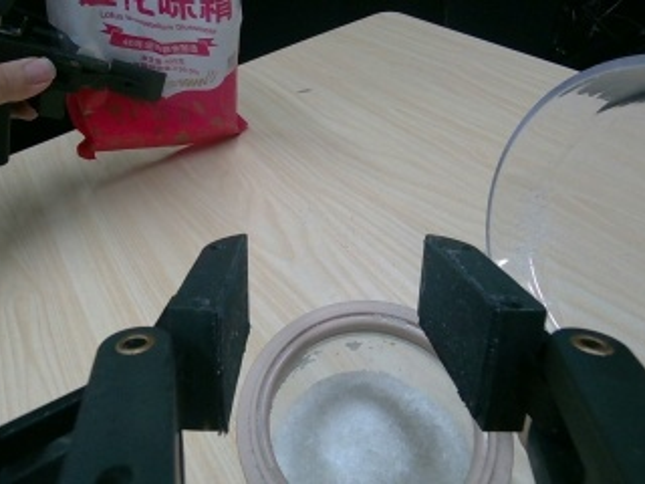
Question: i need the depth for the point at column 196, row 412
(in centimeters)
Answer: 7.6 centimeters.

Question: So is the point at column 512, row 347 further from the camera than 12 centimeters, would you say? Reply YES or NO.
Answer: NO.

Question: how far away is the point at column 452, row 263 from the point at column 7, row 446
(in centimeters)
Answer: 7.9 centimeters.

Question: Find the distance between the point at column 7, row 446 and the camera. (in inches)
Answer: 2.3 inches.

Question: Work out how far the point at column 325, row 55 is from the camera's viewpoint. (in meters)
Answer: 0.514 meters.

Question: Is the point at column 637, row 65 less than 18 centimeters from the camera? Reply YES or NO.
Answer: YES.

